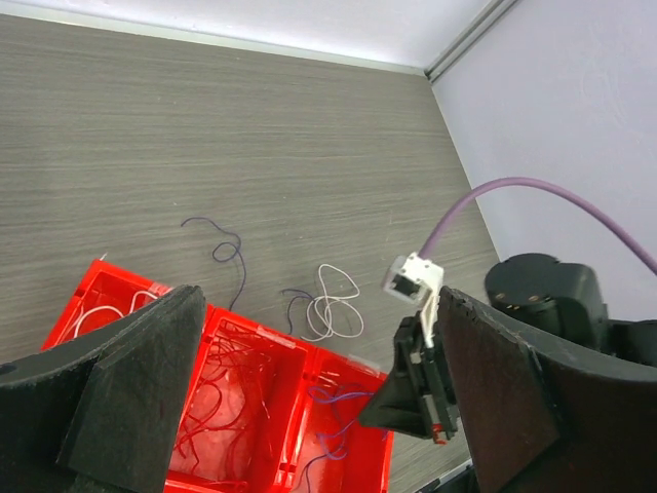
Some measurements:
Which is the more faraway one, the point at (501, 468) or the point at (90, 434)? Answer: the point at (501, 468)
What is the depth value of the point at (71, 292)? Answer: 419 millimetres
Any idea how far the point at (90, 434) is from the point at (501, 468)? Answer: 93 millimetres
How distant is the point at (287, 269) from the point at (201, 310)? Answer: 402 millimetres
